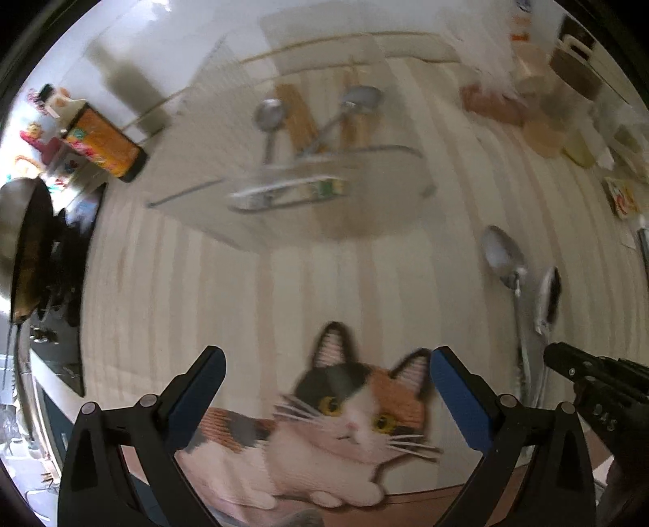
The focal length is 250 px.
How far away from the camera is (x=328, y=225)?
0.183 metres

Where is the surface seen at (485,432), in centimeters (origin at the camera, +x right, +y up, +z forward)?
(4.9, -4.9, 5.4)

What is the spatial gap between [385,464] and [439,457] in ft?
0.134

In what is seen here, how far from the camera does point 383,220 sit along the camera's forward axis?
7.02 inches

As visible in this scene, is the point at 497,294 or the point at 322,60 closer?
the point at 497,294

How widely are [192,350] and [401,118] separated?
284 mm

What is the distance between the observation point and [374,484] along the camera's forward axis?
0.443 ft

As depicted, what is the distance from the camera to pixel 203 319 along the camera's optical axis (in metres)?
0.191

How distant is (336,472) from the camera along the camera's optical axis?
14.3cm

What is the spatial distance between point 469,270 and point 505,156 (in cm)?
12.4

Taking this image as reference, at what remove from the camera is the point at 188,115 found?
10.49 inches

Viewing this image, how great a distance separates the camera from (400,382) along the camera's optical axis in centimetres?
15.2

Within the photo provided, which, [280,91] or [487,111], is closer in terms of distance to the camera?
[487,111]

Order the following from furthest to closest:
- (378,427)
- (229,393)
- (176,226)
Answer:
(176,226)
(229,393)
(378,427)

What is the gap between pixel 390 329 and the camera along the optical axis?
162 mm

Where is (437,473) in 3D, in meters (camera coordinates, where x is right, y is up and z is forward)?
(0.082, -0.149, 0.129)

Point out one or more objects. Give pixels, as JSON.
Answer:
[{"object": "sauce bottle", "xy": [105, 145]}, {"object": "steel pan", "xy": [20, 243]}, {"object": "clear tray", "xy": [365, 219]}]

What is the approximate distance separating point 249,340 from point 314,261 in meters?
0.078
